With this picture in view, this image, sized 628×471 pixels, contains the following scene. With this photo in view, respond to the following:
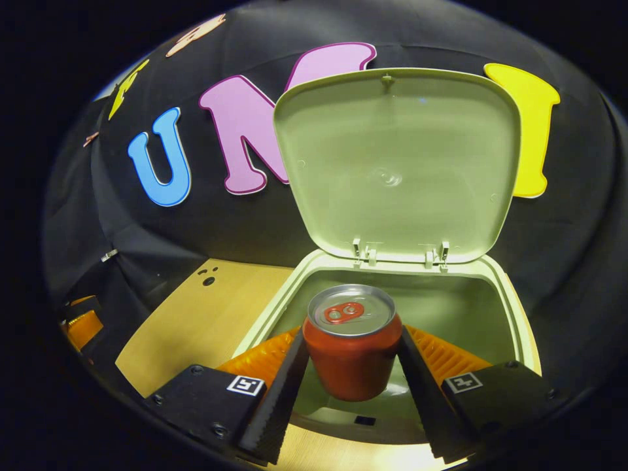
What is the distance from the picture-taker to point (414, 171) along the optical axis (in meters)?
0.139

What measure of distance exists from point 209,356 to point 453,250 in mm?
531

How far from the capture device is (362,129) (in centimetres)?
13.2

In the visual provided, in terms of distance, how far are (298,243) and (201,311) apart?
14.67 inches

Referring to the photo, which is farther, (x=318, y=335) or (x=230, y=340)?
(x=230, y=340)

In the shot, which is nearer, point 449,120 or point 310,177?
point 449,120

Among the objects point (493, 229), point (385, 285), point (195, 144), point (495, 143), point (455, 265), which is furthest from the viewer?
point (195, 144)

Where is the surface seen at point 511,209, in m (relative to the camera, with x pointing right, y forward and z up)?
(0.380, 0.275, 0.065)

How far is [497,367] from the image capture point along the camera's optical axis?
0.152 feet

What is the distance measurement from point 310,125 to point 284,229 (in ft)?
1.199

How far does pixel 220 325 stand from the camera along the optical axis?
46.6 cm

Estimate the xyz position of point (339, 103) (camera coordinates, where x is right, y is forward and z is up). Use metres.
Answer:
(0.013, 0.123, 0.107)

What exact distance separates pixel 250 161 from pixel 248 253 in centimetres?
33.8

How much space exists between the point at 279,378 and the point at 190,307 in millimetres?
620

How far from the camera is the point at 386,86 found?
101 mm

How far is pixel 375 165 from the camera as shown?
148 millimetres

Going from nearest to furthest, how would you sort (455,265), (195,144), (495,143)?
1. (495,143)
2. (455,265)
3. (195,144)

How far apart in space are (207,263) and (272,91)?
731 millimetres

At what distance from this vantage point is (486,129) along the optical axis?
0.090 meters

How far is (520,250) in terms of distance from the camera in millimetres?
324

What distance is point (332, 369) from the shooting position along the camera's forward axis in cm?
10.4

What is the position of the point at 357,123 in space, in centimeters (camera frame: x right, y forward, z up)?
(2.7, 13.0, 9.1)
